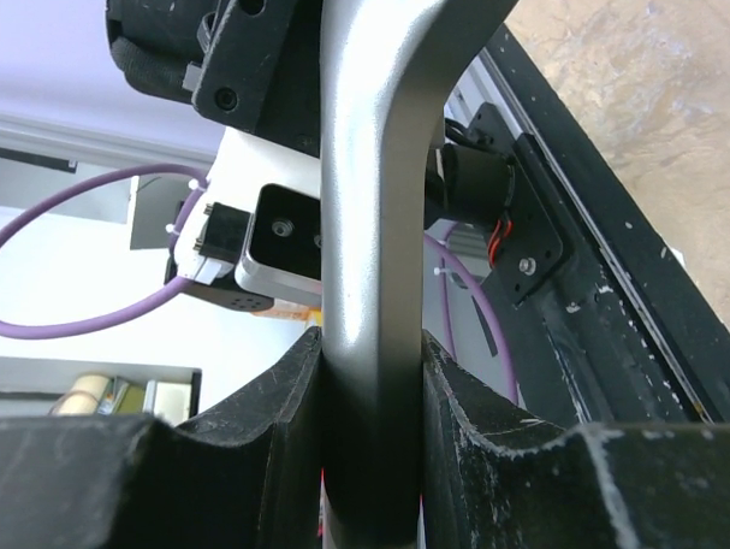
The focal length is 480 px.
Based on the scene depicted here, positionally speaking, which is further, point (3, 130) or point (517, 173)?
point (3, 130)

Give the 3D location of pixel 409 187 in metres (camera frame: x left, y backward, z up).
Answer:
(-0.010, -0.106, 0.020)

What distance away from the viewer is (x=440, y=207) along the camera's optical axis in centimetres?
36.5

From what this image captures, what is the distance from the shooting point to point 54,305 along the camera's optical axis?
91.89 inches

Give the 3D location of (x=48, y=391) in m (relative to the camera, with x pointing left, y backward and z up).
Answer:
(1.458, -2.184, -0.541)

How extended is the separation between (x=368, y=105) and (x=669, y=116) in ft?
0.85

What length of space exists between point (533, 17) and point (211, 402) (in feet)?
7.53

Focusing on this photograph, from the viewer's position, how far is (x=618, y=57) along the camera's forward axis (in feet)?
1.04

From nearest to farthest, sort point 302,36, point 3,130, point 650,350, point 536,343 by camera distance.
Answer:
point 302,36, point 650,350, point 536,343, point 3,130

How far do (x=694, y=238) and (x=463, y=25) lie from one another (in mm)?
230

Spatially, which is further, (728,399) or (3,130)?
(3,130)

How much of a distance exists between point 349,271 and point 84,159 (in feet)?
2.21

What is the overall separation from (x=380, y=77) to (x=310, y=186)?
99 millimetres

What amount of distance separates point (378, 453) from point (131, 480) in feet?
0.27

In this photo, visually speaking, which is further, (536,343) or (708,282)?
(536,343)

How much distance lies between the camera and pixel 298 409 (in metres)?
0.08

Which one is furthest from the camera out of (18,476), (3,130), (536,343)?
(3,130)

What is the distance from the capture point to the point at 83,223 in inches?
105.42

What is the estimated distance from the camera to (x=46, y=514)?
3.0 centimetres

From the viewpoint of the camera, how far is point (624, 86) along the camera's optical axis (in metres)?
0.31

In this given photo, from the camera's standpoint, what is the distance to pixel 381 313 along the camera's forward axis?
0.351 ft

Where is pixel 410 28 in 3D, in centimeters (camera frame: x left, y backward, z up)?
(-0.9, -9.3, 4.8)

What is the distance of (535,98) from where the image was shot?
40.2 centimetres
